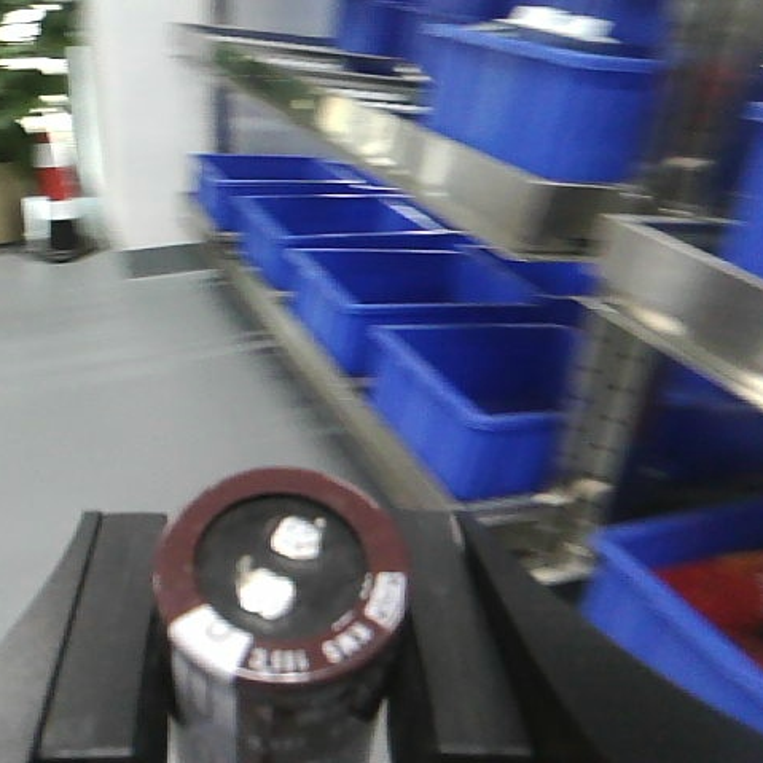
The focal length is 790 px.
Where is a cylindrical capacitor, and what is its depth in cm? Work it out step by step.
Pixel: (281, 580)
Opposite edges: (161, 615), (403, 615)
Span in the image = 403 - 161 = 242 px
Physical span ≈ 2.9 cm
Distance = focal length · physical span / span in the image = 790 · 2.9 / 242 = 9.5 cm
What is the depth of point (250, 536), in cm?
10.2
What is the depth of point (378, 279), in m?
1.86
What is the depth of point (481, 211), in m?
1.06
